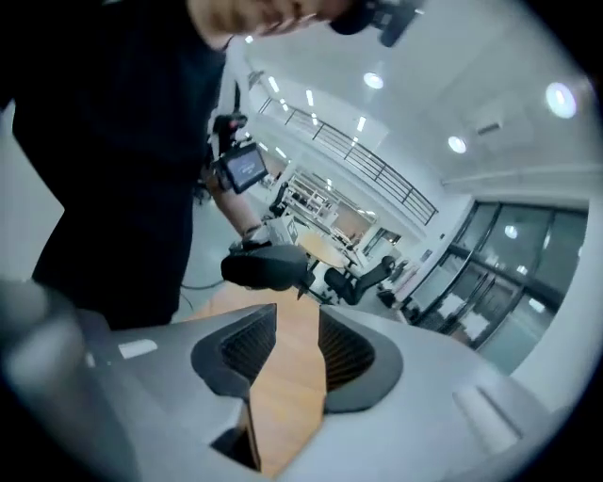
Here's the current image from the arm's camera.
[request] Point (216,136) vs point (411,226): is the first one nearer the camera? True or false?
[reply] true
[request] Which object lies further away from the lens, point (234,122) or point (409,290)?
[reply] point (409,290)
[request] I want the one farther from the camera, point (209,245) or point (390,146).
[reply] point (390,146)
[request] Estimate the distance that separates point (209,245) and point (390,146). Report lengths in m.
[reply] 5.00 m
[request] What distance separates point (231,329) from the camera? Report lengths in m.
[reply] 0.06 m
